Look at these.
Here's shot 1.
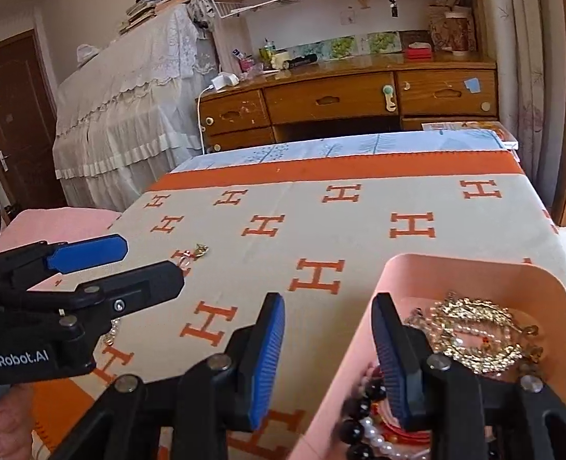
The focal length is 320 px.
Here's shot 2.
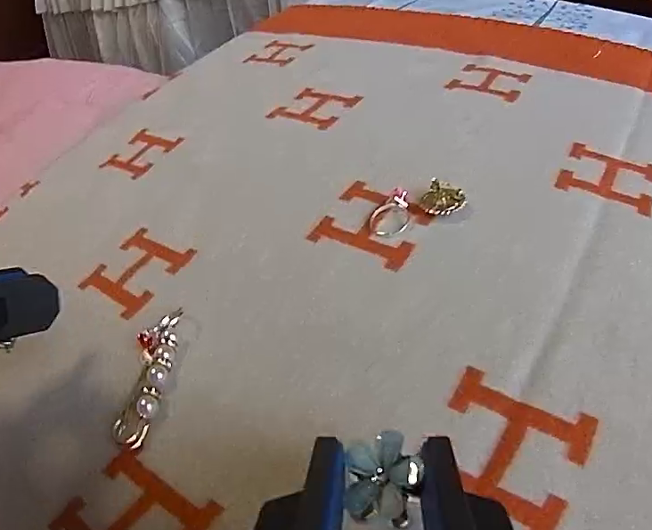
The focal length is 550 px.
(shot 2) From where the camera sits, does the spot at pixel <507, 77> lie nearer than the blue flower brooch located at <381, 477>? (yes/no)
no
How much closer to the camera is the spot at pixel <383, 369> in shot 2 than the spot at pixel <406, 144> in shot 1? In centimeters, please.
31cm
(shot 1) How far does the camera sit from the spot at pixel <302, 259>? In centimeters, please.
31cm
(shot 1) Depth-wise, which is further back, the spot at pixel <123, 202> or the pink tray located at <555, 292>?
the spot at pixel <123, 202>
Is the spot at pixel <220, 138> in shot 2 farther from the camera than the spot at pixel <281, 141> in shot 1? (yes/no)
no
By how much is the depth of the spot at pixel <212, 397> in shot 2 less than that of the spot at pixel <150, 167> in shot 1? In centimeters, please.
129cm
